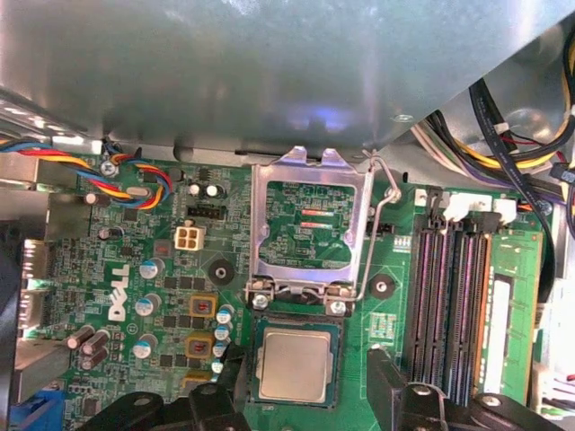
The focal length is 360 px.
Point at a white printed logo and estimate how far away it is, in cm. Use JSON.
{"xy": [117, 313], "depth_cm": 16.6}
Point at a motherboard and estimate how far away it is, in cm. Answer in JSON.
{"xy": [148, 295], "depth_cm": 16.3}
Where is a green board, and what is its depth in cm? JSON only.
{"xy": [86, 260], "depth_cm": 16.6}
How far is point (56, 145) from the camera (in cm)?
17.1
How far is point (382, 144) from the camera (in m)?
0.133
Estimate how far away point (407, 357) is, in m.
0.166
